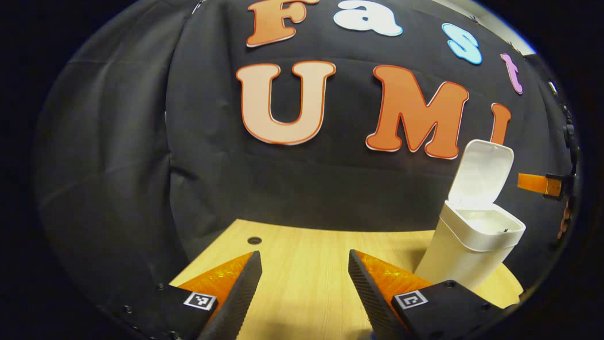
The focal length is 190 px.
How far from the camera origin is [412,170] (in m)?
0.504

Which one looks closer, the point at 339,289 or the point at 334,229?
the point at 339,289

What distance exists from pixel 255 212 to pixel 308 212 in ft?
0.657

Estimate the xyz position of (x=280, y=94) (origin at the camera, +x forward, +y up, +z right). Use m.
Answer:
(0.513, 0.259, -0.064)

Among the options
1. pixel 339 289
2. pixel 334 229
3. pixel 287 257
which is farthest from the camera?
pixel 334 229

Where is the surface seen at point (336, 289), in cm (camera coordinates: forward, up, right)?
(34.6, -32.5, 8.4)

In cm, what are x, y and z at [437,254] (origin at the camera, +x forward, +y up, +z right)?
(30.4, -22.6, 32.4)

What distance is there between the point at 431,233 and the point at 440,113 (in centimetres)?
50.4

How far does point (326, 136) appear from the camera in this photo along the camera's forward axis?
52.6 cm

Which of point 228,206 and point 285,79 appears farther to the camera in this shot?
point 228,206

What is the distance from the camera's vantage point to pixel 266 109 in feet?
1.754

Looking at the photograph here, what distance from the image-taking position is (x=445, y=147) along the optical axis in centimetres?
45.2

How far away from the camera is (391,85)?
43.3cm

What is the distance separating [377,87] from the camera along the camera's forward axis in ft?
1.470

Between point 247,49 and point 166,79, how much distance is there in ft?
1.120

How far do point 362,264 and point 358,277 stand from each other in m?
0.013

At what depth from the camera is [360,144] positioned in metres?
0.513

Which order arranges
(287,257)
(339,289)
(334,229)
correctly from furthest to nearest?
(334,229) → (287,257) → (339,289)

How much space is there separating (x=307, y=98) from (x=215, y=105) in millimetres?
320

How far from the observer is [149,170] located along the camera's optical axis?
18.48 inches

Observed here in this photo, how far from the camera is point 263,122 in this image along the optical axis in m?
0.549

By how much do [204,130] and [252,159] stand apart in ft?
0.708
